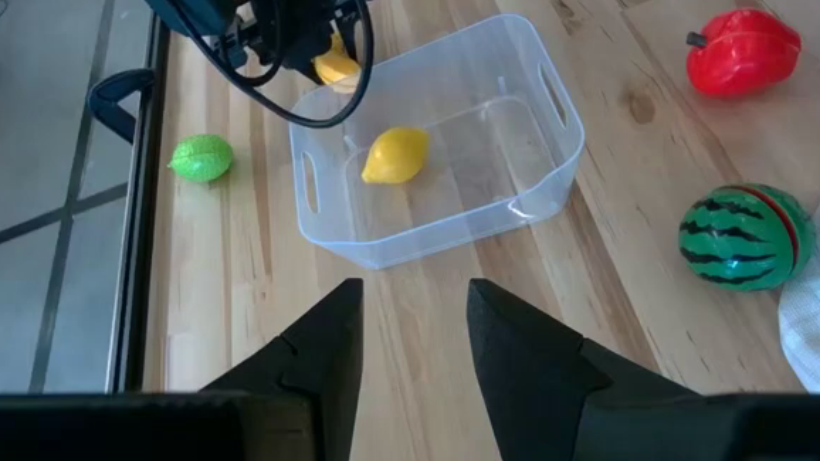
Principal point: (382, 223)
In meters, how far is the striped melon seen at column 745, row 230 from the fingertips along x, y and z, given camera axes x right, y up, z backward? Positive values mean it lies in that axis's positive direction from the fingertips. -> (0.188, 0.015, -0.138)
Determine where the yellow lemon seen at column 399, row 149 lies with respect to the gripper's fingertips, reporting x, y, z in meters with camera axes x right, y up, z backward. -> (0.004, 0.079, -0.269)
